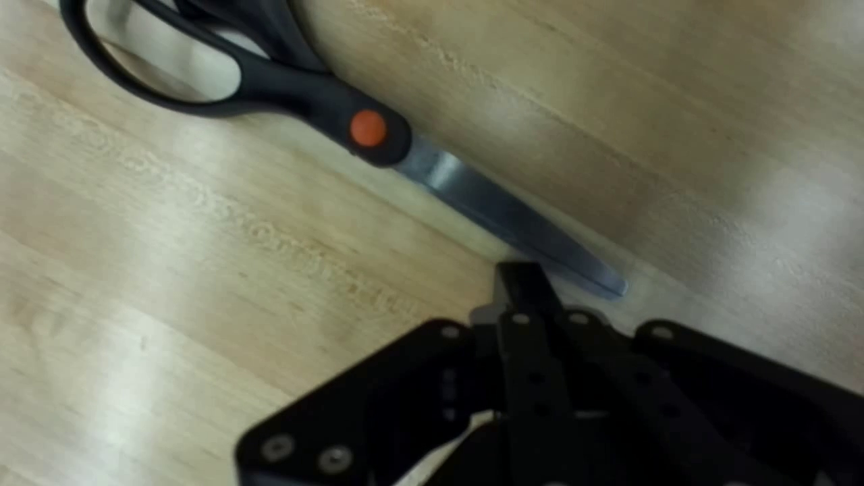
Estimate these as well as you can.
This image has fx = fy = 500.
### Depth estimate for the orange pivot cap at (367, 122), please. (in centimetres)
15.3 centimetres

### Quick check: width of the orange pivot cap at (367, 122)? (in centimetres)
1.1 centimetres

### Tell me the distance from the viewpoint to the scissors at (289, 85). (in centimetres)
15.5 centimetres

